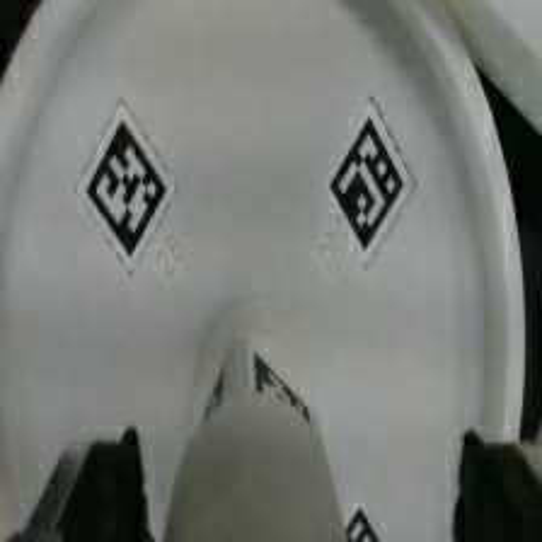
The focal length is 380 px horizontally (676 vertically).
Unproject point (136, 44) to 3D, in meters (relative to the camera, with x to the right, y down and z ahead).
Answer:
(-0.048, -0.043, 0.133)

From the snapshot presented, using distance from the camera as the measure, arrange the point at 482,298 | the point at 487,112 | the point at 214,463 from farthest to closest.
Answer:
the point at 482,298
the point at 487,112
the point at 214,463

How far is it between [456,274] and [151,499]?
5.12 inches

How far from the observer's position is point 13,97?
0.407ft

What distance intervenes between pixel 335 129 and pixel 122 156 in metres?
0.077

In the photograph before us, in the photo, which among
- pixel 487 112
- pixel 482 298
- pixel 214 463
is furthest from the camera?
pixel 482 298

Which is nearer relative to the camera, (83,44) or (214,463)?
(214,463)

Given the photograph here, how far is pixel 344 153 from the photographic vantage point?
5.59 inches

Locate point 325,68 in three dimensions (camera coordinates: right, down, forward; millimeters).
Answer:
(18, -40, 138)

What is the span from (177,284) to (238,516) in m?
0.085

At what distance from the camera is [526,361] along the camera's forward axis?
156 mm

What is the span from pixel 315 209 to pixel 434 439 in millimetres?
74

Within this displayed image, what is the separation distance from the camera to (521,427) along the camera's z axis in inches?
6.21

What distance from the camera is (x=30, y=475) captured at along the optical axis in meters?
0.148

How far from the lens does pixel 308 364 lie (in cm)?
15.1

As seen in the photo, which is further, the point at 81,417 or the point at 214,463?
the point at 81,417

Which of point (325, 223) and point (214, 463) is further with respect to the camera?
point (325, 223)

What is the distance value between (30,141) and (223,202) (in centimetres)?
6.8

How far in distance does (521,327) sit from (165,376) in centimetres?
13.3

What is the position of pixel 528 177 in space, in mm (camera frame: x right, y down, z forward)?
(97, -19, 147)

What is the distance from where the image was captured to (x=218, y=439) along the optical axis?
85 mm

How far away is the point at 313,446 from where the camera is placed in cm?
9.2

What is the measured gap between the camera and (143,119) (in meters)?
0.136
